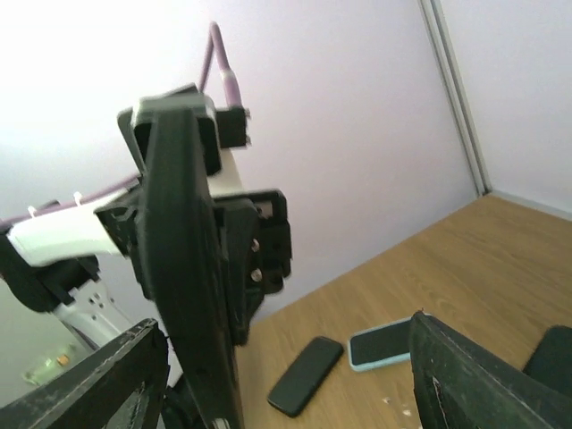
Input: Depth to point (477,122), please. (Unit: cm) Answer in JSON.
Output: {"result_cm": 79.8}
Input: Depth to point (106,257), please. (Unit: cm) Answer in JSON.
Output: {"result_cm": 77.6}
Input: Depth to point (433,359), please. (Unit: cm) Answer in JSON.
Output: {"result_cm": 8.0}
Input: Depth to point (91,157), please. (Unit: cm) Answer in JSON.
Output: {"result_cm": 70.7}
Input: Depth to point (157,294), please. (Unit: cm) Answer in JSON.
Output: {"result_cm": 7.8}
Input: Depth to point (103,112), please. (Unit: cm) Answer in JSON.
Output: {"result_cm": 68.5}
